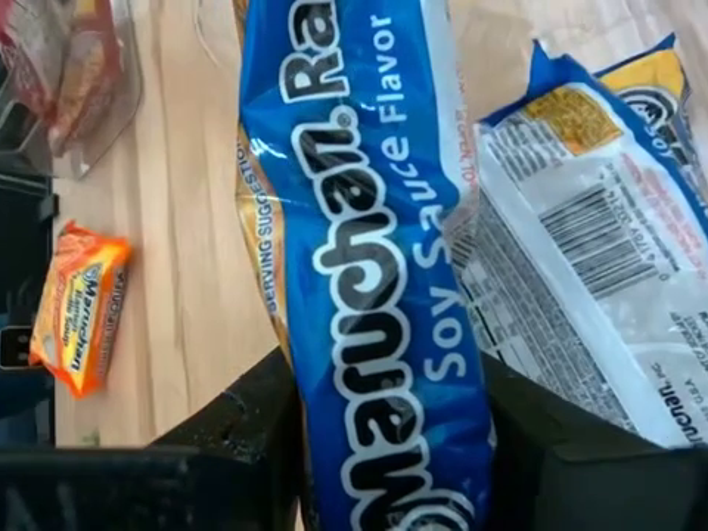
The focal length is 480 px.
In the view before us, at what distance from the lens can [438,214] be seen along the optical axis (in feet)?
0.22

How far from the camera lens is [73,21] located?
0.41m

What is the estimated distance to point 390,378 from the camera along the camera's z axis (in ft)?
0.20

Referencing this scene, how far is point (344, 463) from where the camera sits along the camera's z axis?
0.199ft

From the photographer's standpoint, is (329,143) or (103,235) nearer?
(329,143)

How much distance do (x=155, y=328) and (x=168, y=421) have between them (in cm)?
7.4

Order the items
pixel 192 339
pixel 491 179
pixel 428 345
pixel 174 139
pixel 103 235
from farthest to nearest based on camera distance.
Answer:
pixel 103 235 → pixel 174 139 → pixel 192 339 → pixel 491 179 → pixel 428 345

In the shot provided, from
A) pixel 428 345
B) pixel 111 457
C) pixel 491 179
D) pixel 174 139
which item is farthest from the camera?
pixel 174 139

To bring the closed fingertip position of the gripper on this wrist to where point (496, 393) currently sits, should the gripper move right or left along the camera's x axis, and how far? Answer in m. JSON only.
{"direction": "right", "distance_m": 0.020}

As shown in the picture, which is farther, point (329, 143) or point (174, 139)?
point (174, 139)

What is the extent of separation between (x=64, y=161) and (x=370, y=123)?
0.51 meters

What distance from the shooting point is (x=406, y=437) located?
62 mm

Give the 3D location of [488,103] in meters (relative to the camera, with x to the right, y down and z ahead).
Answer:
(0.063, -0.076, 0.228)

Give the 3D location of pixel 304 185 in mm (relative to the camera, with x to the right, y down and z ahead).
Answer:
(-7, -11, 67)

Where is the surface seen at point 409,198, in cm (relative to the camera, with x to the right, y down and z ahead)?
(0.7, -0.9, 6.7)

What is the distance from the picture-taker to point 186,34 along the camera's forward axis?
0.40 meters

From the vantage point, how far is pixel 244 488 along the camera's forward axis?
0.05 meters

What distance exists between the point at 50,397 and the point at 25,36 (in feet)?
1.14

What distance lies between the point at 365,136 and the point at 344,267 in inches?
0.80

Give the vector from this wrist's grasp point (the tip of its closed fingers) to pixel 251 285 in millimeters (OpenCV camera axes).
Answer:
(-70, -6, 199)

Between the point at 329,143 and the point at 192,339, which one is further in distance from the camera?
the point at 192,339

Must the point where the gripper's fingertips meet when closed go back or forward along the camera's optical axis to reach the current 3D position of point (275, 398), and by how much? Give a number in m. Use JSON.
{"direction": "back", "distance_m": 0.039}

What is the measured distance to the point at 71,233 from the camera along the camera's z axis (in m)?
0.43

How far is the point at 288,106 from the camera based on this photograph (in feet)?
0.23

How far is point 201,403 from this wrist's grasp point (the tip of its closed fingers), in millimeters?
252

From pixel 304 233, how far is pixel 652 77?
15.3cm

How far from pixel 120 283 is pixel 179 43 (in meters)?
0.21
